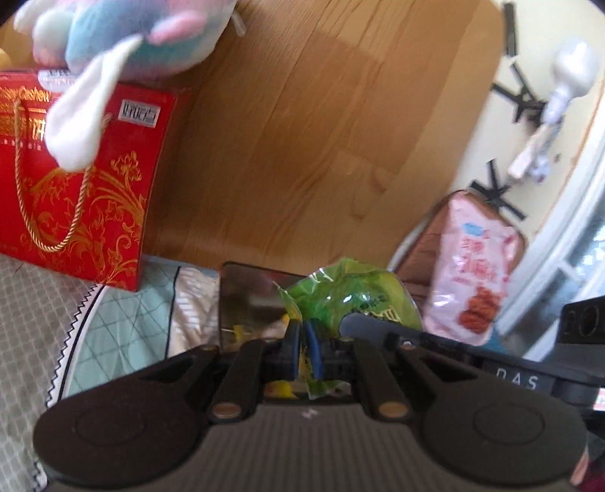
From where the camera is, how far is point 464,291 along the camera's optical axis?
1.269 ft

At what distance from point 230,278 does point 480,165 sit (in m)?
0.427

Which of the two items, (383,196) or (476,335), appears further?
(476,335)

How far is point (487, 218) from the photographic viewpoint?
39.5 cm

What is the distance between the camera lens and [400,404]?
0.062m

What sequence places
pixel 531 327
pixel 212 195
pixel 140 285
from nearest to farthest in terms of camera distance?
pixel 140 285
pixel 212 195
pixel 531 327

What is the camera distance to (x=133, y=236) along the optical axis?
0.217 metres

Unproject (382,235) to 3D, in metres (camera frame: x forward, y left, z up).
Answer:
(0.426, -0.112, 0.037)

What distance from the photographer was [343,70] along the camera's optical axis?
0.853ft

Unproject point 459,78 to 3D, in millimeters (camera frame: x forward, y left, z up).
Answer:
(282, -203, 246)

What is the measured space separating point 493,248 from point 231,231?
413mm

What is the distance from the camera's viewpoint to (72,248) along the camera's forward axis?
0.651 ft

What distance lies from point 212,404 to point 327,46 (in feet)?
1.071

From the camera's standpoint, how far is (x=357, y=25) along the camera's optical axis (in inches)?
9.05

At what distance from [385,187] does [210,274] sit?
0.818 ft

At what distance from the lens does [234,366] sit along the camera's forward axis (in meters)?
0.082

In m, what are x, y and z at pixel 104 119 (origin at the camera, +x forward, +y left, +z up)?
(0.150, 0.154, 0.106)

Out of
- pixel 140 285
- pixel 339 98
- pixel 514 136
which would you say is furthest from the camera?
pixel 514 136

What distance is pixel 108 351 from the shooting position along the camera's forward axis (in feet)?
0.577

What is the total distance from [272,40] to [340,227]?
0.265 meters

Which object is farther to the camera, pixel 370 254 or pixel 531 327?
pixel 531 327

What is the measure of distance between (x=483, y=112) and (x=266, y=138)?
333mm

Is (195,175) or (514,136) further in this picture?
(514,136)
